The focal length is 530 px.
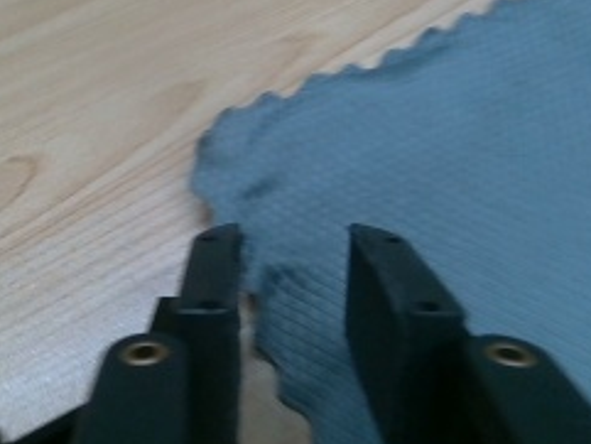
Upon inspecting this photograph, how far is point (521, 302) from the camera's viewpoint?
4.07 inches

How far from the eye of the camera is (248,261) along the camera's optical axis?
0.346 ft

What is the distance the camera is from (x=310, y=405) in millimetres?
94

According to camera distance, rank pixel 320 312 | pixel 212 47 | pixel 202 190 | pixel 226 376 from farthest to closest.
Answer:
pixel 212 47, pixel 202 190, pixel 320 312, pixel 226 376

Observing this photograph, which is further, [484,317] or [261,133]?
[261,133]

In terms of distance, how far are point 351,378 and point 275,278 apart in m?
0.023

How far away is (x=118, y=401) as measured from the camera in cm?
5.9

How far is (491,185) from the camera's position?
121 mm

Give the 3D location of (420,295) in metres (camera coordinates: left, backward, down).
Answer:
(-0.018, -0.077, 0.011)

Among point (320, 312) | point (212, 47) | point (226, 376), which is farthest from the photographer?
point (212, 47)

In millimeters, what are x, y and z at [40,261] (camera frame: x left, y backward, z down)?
(62, -123, 9)

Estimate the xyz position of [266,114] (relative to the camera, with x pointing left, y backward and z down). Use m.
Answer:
(0.008, -0.133, -0.027)

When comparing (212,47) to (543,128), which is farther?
(212,47)

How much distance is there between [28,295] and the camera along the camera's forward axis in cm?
11.8

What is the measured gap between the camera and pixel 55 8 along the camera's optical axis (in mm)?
166

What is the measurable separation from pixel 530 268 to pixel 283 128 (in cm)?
6.1

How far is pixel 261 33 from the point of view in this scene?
162 mm

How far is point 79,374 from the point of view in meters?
0.110

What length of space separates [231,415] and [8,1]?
159mm

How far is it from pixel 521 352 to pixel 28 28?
16.4 centimetres

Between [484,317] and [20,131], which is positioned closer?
[484,317]

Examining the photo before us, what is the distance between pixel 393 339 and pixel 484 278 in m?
0.038

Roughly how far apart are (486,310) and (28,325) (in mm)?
97
